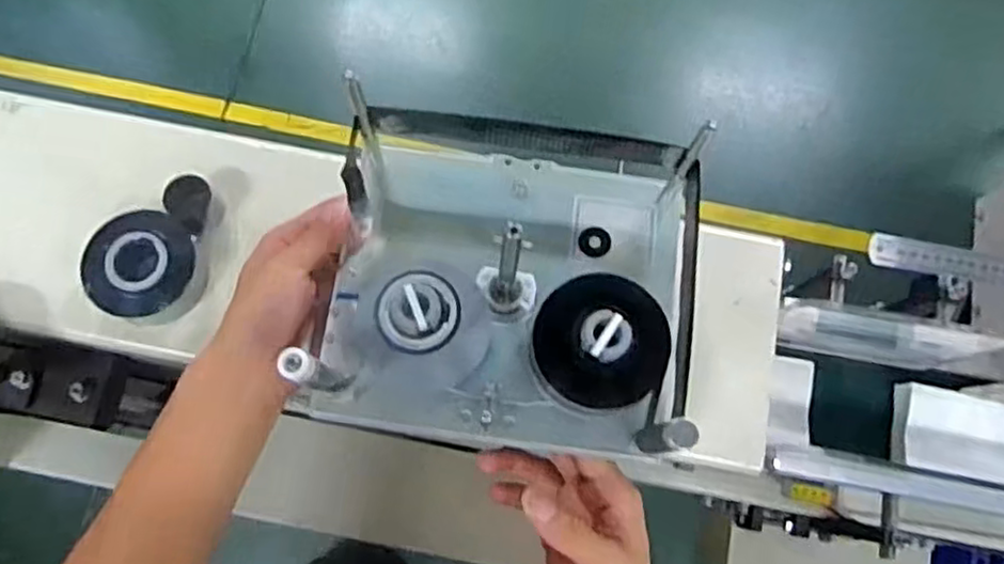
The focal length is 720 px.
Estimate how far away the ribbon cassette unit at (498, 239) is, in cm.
41.8
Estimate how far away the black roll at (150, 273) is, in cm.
49.7
